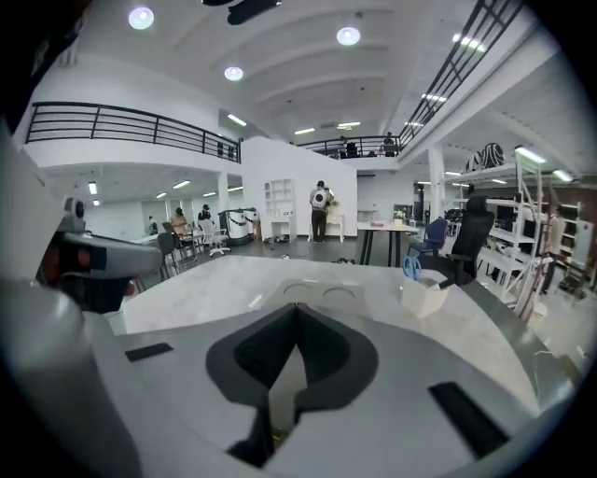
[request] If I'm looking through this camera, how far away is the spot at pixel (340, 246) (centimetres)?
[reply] 324 cm.
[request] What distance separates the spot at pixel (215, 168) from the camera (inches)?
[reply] 142 in.
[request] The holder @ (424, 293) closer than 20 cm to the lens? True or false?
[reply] False.
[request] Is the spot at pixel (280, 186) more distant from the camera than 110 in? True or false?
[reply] True.
